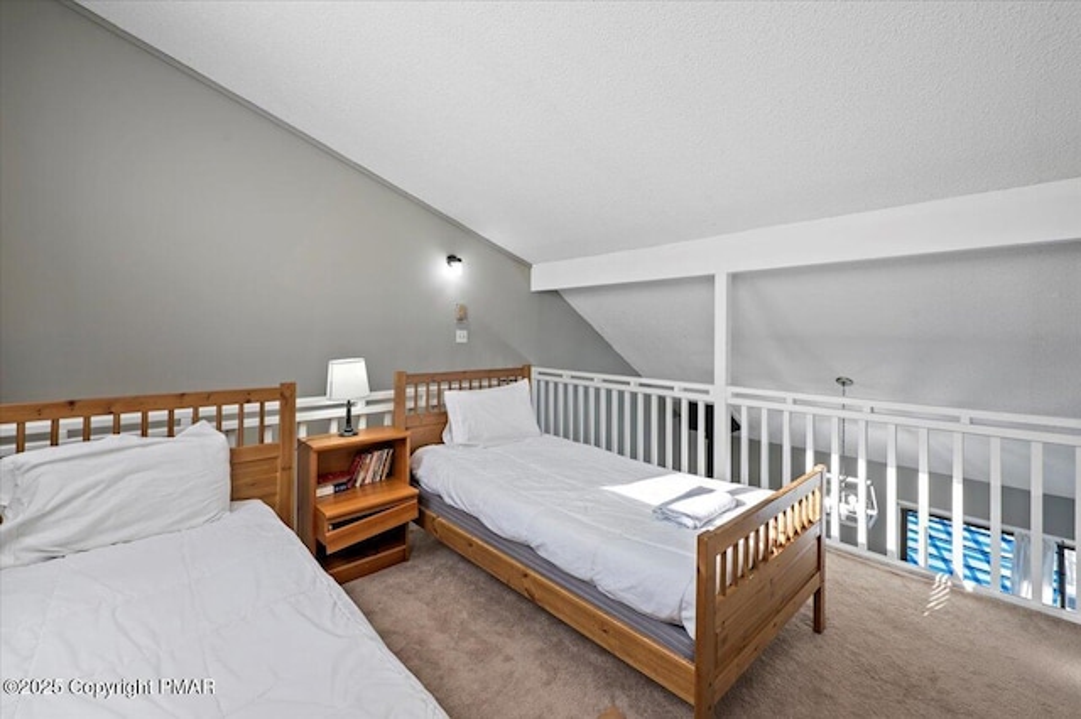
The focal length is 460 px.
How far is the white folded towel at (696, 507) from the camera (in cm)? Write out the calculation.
Endpoints: (654, 510), (738, 501)
Real size ≈ 37.4 cm
Apparent size = √((738 − 654)² + (510 − 501)²) = 84 px
Distance from the camera = focal length × real size / apparent size = 460 × 37.4 / 84 = 204.8 cm
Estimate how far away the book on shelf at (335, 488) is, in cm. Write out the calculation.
Endpoints: (316, 491), (349, 482)
Real size ≈ 20.3 cm
Apparent size = √((349 − 316)² + (491 − 482)²) = 34 px
Distance from the camera = focal length × real size / apparent size = 460 × 20.3 / 34 = 274.6 cm
